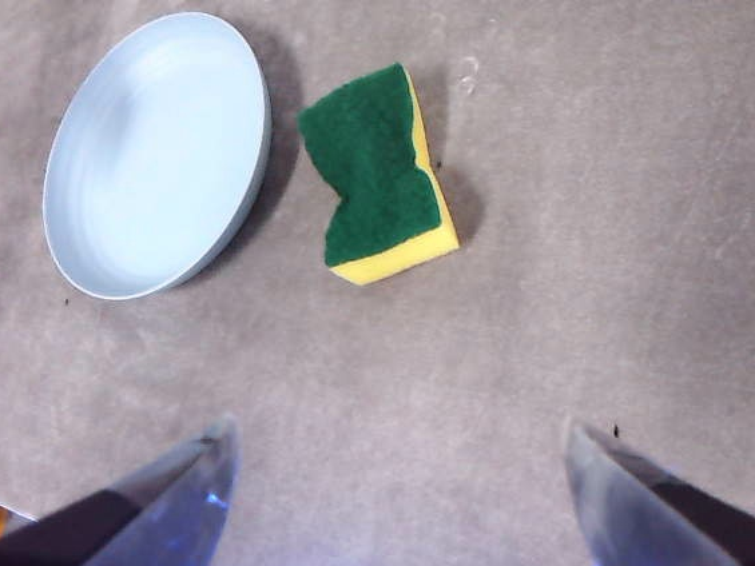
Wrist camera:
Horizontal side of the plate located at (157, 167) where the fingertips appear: right
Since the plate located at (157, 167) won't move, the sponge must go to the left in the image to meet it.
